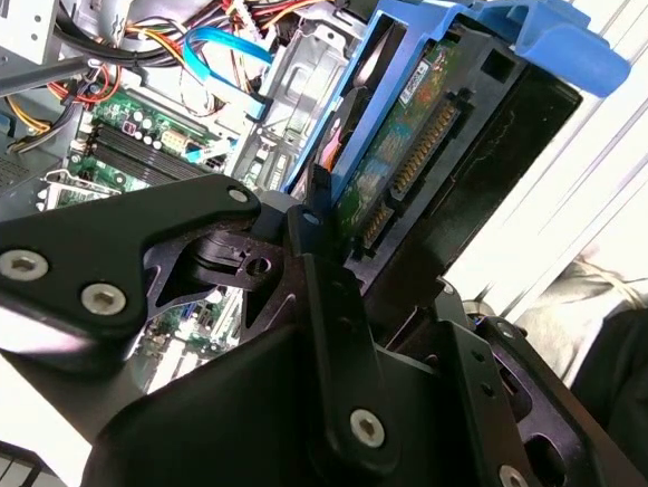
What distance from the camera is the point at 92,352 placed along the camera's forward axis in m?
0.064

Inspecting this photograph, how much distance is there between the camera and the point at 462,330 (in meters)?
0.105

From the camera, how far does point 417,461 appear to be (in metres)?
0.073

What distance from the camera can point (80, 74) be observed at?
0.356 m

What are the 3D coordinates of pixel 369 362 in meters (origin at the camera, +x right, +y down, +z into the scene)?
(0.008, 0.021, 0.079)

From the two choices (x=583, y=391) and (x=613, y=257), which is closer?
(x=613, y=257)

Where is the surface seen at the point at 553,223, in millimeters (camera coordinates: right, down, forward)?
(240, -20, 459)

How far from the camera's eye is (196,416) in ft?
0.203

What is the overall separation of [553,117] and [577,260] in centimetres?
73.7

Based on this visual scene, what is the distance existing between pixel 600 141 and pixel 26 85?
47.7 cm

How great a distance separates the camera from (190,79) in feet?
1.281

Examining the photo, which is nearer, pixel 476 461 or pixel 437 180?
pixel 476 461

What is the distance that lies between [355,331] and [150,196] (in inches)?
2.03

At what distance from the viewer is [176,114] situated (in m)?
0.401

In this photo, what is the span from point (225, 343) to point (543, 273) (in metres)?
0.370

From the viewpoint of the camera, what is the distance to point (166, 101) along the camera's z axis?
39.7 cm

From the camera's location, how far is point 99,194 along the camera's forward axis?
42.4 centimetres

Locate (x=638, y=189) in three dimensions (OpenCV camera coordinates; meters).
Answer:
(0.314, -0.054, 0.437)

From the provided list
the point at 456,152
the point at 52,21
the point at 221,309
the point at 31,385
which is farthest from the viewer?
the point at 221,309

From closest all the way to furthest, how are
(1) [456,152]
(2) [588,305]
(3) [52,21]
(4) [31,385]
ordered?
(4) [31,385] → (1) [456,152] → (3) [52,21] → (2) [588,305]

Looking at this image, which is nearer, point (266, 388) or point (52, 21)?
point (266, 388)

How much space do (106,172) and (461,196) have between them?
0.404 m

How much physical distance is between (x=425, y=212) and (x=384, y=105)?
44 millimetres
